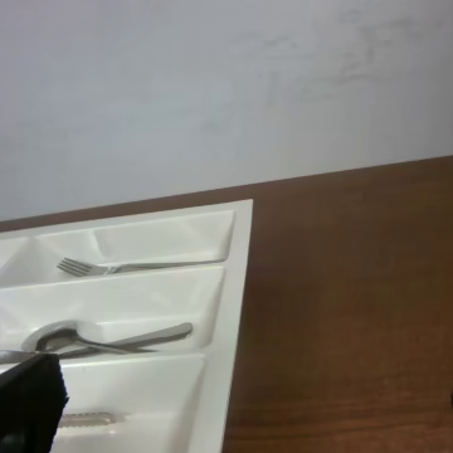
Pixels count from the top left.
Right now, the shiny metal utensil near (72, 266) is 44.4 cm from the gripper tips.
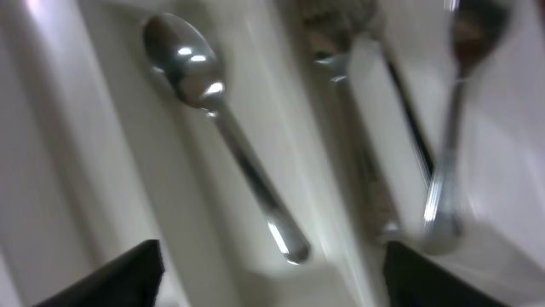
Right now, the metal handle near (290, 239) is 10.9 cm from the gripper tips.
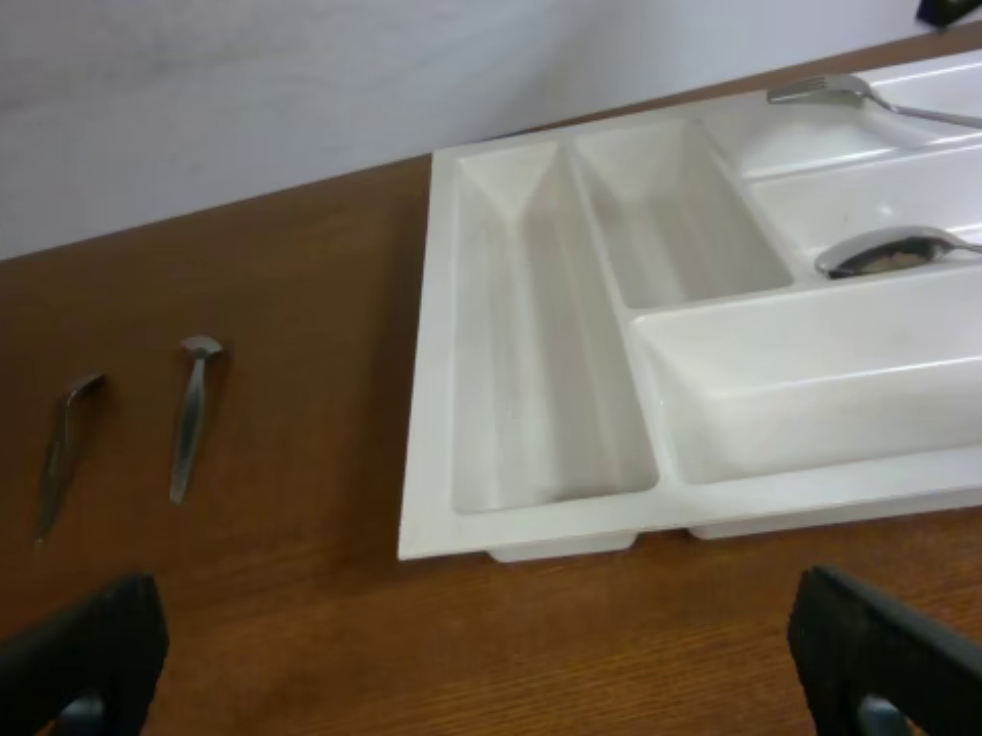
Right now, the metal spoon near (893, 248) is 36.2 cm from the gripper tips.
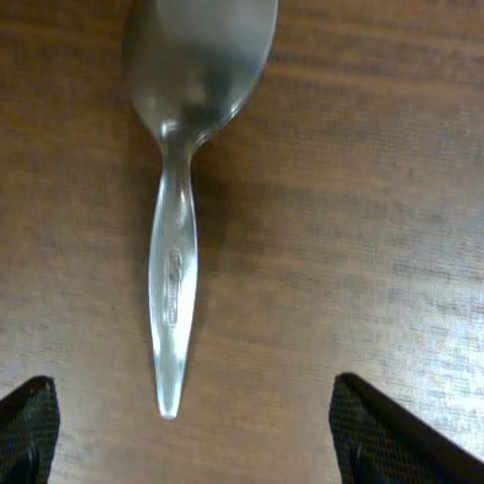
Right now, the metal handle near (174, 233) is 3.7 cm from the gripper tips.
